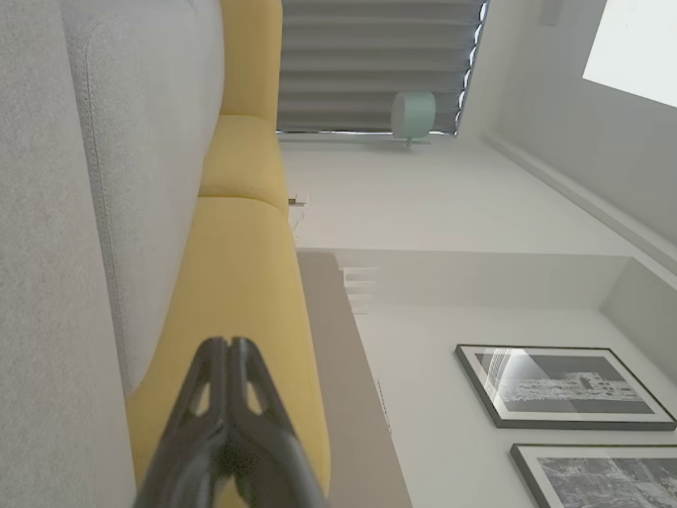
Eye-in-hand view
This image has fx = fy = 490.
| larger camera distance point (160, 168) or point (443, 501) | Point (443, 501) |
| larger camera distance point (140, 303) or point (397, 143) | Point (397, 143) |
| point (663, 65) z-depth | 2.8 m |
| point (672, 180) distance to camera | 2.6 m |
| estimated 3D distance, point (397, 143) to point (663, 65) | 1.6 m |
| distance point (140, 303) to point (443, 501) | 1.1 m |
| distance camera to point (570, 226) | 2.6 m |
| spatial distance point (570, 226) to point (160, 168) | 2.4 m |
